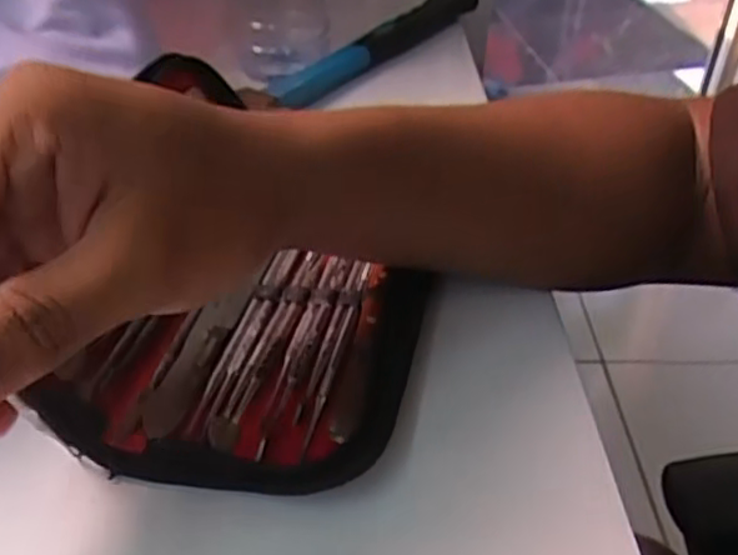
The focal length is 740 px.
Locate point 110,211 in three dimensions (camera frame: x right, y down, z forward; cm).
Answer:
(-6.3, -1.6, 17.6)

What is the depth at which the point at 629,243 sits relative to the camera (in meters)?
0.327

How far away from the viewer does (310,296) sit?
0.303 meters

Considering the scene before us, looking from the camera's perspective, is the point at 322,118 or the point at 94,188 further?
the point at 322,118

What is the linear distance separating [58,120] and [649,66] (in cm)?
283.0

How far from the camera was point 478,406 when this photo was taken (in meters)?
0.276

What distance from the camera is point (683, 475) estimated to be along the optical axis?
0.543 metres

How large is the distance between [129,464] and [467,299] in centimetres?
15.1

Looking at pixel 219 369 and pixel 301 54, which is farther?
pixel 301 54

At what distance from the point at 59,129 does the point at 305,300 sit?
0.151 m

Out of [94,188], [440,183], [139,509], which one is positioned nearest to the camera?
[94,188]

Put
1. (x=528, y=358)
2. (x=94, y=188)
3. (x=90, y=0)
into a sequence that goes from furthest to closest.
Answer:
(x=90, y=0) > (x=528, y=358) > (x=94, y=188)

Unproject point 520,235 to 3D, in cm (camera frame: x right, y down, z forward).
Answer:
(5.6, -1.5, 29.5)

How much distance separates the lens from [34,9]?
340 mm

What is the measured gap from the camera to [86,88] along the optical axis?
0.178 metres

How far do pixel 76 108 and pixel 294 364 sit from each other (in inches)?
5.06

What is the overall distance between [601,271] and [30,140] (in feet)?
0.787

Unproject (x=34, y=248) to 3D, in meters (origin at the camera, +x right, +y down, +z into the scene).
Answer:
(-0.097, -0.009, 0.204)

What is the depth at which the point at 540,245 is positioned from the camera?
0.998ft

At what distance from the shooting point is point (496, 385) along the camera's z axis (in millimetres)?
286

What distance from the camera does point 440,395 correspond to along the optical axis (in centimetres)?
27.8

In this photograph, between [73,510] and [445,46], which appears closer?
[73,510]

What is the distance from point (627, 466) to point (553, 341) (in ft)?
1.378
